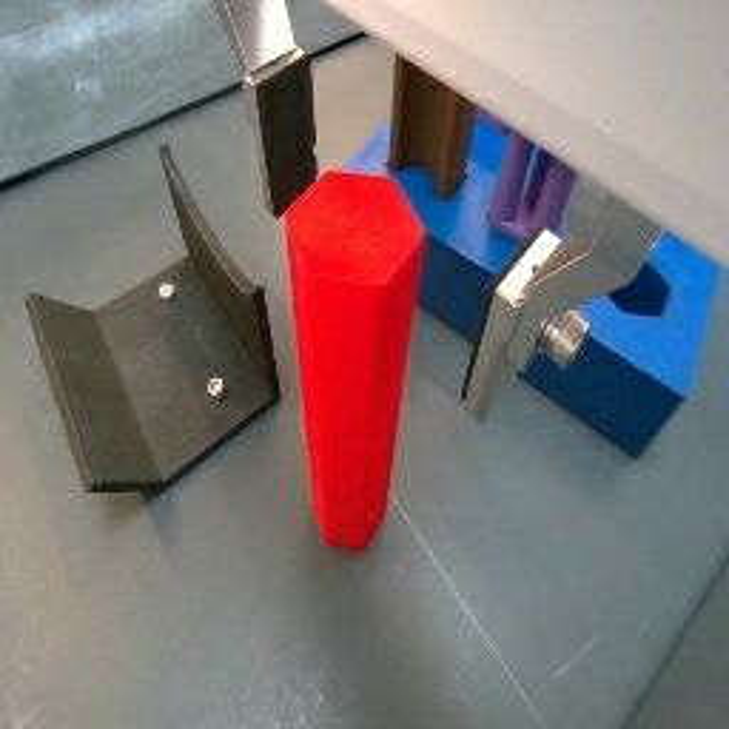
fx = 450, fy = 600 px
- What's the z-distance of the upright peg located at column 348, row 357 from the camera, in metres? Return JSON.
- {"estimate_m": 0.138}
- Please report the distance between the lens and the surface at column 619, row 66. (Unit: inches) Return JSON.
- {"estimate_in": 2.5}
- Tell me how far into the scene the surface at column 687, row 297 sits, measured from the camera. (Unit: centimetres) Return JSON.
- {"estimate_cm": 25.6}
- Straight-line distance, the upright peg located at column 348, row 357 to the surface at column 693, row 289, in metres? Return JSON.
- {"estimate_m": 0.237}
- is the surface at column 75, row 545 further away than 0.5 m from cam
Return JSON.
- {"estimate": false}
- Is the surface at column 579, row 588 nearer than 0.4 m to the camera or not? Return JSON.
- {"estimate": true}
